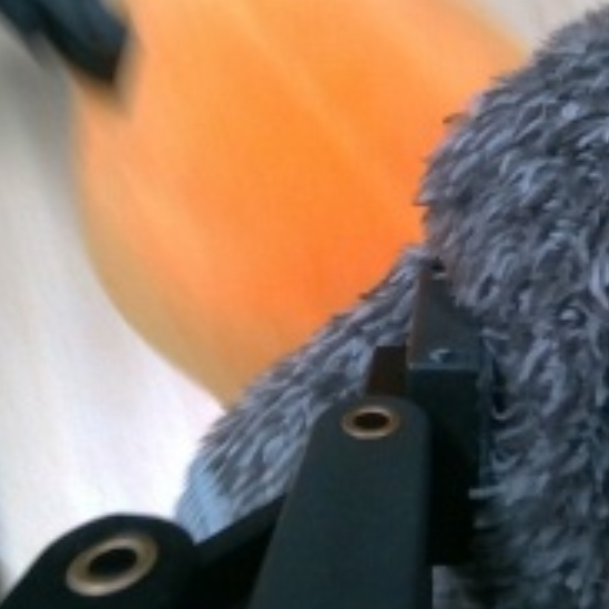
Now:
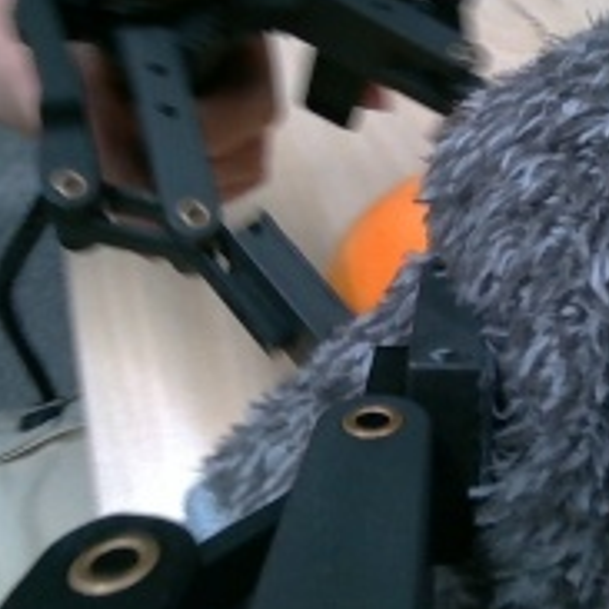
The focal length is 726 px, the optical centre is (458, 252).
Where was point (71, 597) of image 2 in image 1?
on the gripper
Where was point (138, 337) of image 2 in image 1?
[5, 217]
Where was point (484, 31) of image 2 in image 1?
out of view
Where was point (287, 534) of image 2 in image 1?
on the gripper
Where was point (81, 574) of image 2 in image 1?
on the gripper
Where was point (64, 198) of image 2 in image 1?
moved
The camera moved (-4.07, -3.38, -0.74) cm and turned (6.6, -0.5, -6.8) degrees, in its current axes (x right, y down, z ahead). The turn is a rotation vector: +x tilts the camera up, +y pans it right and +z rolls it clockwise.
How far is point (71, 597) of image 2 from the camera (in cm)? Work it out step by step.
Same point in image 1: it moves with the camera, so can't triangulate
Estimated depth ≈ 5.3 cm
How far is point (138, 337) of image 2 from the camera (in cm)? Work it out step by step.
Same point in image 1: (5, 217)
Lens distortion: small
With the camera's turn undone = (5, 217) rotated by (-6.6, 0.5, 6.8) degrees = (17, 248)
Disparity in x = 17 - 138 = -121 px
Pixels from centre = 17 - 458 = -441 px
Depth = (focal length · move right - pixels from centre · move ahead) / disparity = (726 · (-4.07) - (-441) · (-0.74)) / (-121) = (-2954.82 - 326.34) / (-121) = -3281.16 / (-121) = 27.1 cm
